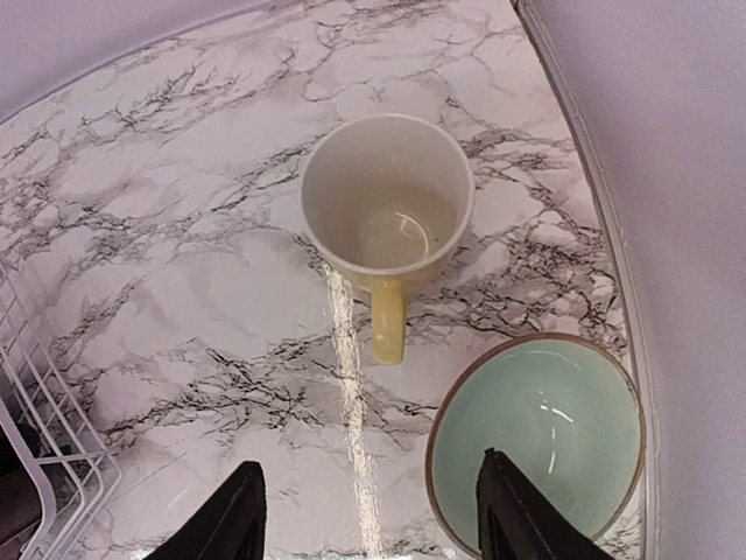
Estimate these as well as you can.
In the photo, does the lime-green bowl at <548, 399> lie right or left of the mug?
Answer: right
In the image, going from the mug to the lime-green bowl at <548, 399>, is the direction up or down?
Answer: down
